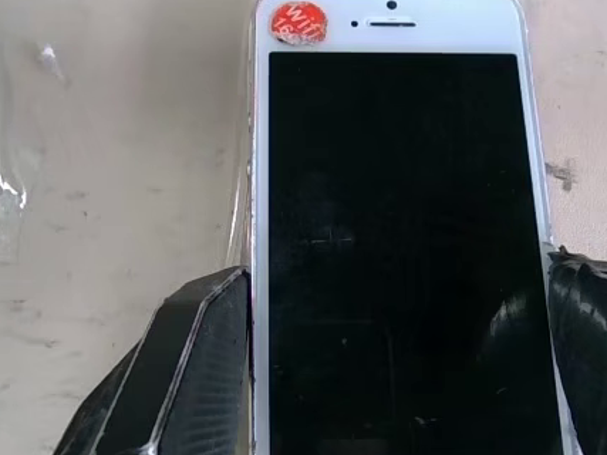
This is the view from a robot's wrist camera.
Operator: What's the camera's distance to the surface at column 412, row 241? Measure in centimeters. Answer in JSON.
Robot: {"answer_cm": 9.9}
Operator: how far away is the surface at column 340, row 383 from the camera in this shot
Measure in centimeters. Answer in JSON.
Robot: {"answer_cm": 9.3}
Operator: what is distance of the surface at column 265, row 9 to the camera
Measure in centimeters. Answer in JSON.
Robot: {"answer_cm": 11.1}
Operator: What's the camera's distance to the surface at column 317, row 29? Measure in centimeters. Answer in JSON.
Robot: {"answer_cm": 11.1}
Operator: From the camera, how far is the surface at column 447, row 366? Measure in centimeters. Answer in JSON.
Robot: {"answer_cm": 9.3}
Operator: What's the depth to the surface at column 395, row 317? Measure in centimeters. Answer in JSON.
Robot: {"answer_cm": 9.6}
